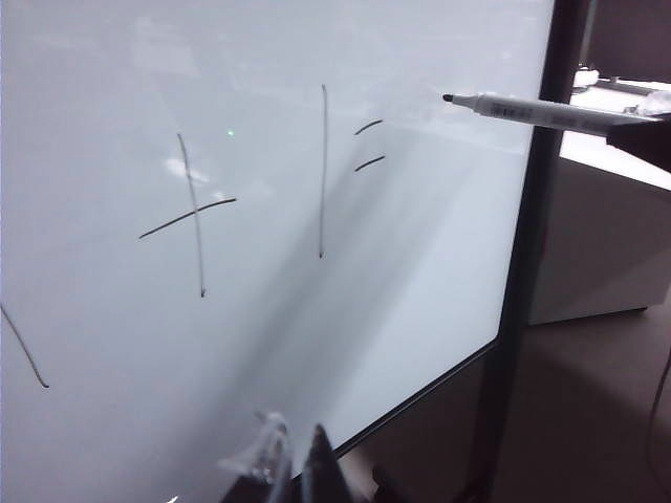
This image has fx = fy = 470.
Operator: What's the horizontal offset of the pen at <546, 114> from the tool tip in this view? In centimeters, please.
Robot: Right: 13.1 cm.
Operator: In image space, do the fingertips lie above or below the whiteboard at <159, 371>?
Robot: Below.
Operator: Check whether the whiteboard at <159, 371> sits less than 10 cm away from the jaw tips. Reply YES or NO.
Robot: NO.
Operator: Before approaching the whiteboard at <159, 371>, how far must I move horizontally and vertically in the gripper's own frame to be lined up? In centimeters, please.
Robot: Left: 11.4 cm and down: 14.1 cm.
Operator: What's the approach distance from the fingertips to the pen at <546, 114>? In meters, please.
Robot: 0.234 m.
